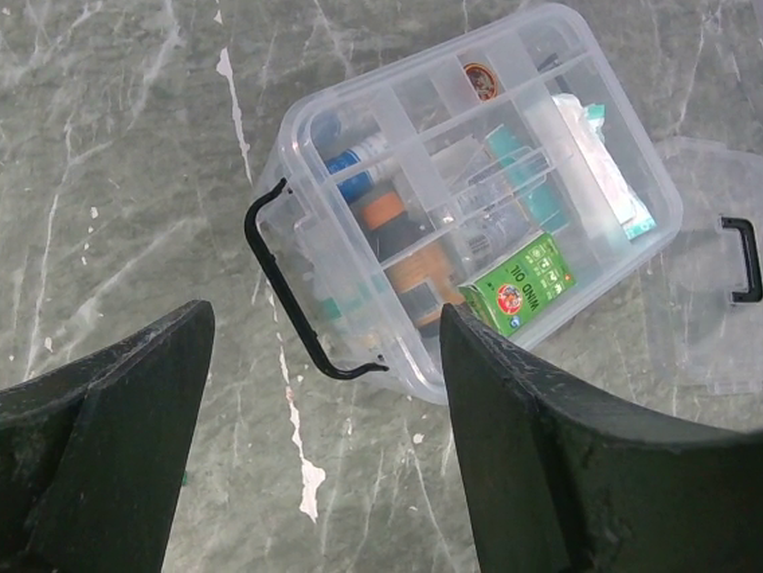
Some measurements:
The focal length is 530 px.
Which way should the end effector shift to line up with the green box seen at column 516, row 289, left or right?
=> Confirmed: right.
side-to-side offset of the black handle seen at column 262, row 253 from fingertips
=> From here, 48 millimeters left.
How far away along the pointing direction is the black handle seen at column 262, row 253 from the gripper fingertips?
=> 102 millimeters ahead.
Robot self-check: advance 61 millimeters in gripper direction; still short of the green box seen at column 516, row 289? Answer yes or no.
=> Yes
